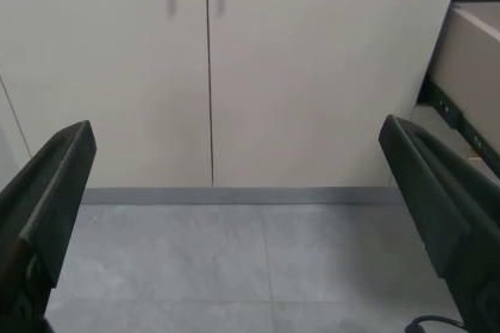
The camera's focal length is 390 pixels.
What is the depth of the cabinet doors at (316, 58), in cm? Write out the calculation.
Real size ≈ 39.9 cm
Edge pixels: (211, 58), (429, 58)
Size in the image = 429 - 211 = 218 px
Distance from the camera = focal length * real size / size in the image = 390 * 39.9 / 218 = 71.4 cm
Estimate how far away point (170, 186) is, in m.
0.92
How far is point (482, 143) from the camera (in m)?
0.58
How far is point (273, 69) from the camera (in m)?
0.72
